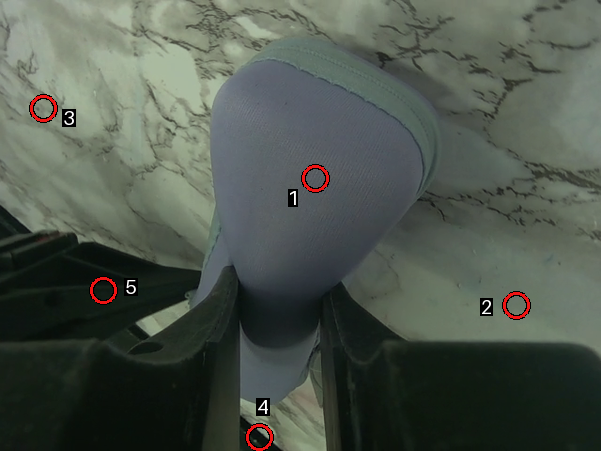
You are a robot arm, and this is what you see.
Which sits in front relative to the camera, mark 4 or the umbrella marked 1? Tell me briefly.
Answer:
The umbrella marked 1, by the look of it.
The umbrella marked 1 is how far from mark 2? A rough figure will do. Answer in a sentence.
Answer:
I'd say 4in.
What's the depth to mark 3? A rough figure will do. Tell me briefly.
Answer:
Around 10in.
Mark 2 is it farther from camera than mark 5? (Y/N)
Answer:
N.
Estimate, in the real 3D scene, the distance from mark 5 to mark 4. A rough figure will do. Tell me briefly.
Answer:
9in
